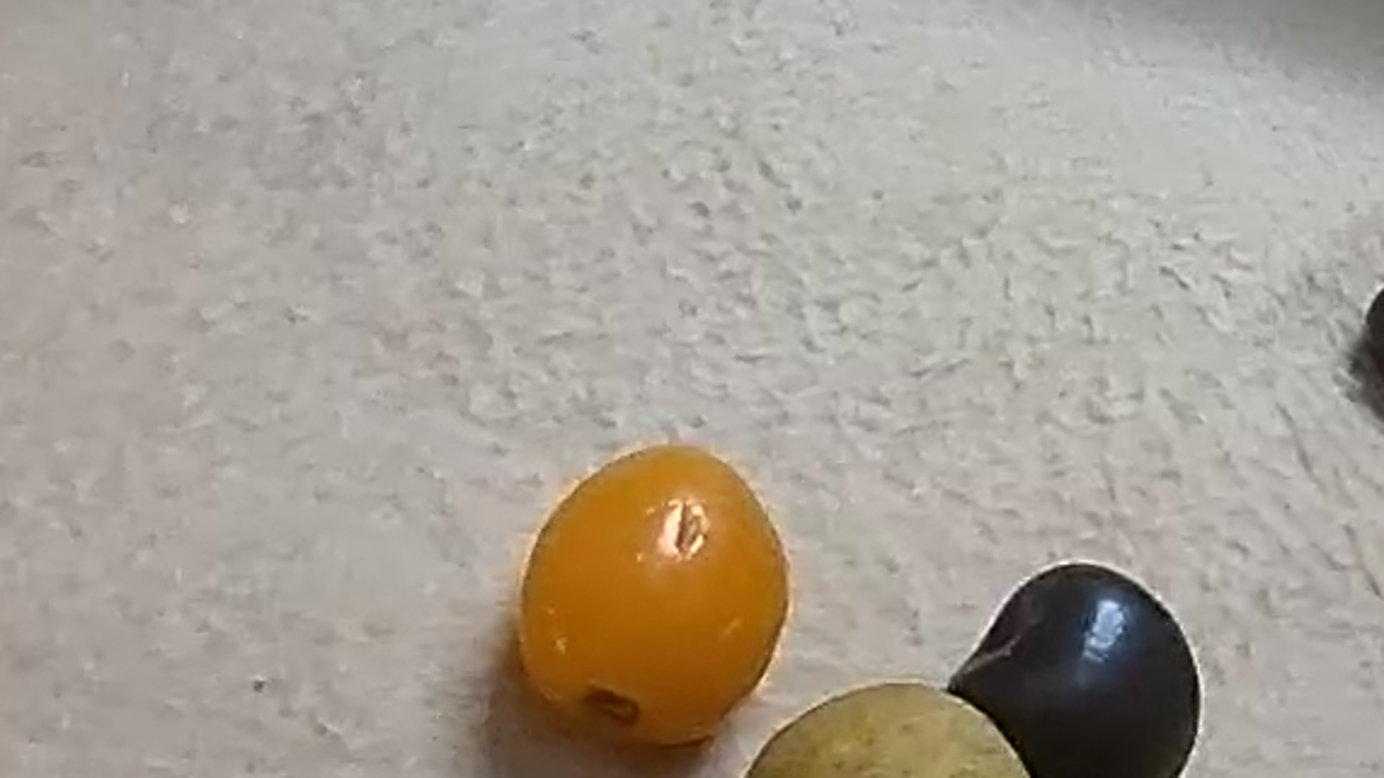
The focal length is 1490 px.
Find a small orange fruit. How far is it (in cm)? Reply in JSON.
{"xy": [660, 573], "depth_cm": 12.8}
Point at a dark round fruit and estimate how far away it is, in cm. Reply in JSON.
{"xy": [1091, 684], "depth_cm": 13.4}
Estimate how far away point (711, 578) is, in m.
0.129
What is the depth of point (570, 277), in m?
0.165
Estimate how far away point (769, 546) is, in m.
0.136
